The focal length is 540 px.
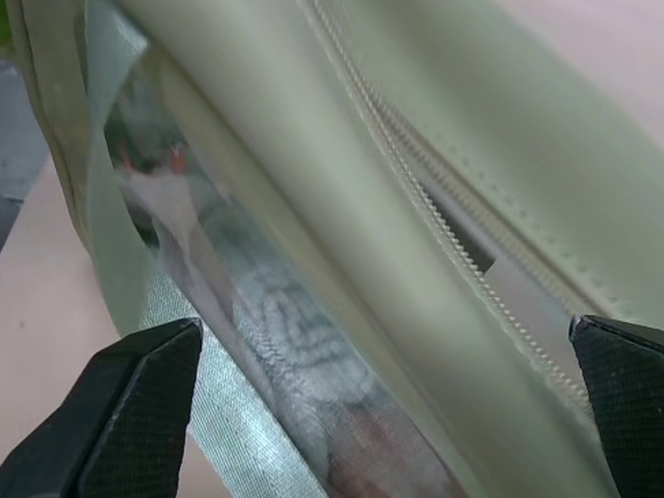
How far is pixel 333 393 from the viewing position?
0.134 metres

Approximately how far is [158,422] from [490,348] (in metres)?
0.052

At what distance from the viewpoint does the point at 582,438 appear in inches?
3.37

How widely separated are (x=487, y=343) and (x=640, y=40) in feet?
1.504

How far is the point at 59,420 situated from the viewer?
0.213 feet

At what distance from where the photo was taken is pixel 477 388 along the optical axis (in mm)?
85

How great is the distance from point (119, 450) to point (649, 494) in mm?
73

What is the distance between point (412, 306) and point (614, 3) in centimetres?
49.0

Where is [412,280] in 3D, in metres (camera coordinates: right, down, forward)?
(0.012, 0.005, 0.081)

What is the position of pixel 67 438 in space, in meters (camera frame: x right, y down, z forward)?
(-0.031, 0.022, 0.062)

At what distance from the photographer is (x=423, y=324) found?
0.082 metres

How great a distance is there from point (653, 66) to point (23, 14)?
0.450 m

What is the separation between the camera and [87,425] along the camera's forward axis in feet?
0.209

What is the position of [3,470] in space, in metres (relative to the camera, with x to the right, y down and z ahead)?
(-0.037, 0.025, 0.059)

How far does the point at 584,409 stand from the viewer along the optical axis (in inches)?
3.45

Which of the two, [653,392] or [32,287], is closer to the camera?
[653,392]

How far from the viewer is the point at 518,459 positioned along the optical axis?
0.281 feet

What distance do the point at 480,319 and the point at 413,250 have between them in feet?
0.053

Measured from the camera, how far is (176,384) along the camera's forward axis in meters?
0.087

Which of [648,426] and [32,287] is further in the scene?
[32,287]
